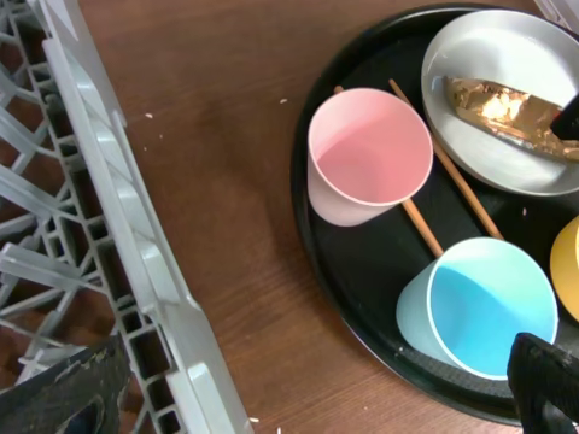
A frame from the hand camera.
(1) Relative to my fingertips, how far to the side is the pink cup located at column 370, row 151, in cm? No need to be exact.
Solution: 4 cm right
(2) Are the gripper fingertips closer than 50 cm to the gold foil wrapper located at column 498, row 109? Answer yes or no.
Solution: yes
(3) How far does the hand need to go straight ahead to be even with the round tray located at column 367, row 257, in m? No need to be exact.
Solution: approximately 0.19 m
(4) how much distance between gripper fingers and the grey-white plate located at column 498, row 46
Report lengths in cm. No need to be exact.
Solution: approximately 38 cm
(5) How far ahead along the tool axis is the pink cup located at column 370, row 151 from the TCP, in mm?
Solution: approximately 203 mm
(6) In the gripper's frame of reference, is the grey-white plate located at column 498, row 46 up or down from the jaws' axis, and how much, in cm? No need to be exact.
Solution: 6 cm up
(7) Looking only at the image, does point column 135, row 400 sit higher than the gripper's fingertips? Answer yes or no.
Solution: no
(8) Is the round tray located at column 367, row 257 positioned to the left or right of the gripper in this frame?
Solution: right
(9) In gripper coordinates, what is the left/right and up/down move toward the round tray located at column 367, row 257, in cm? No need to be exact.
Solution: 4 cm right / 9 cm down
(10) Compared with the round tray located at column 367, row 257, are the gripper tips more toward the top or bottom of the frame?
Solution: bottom
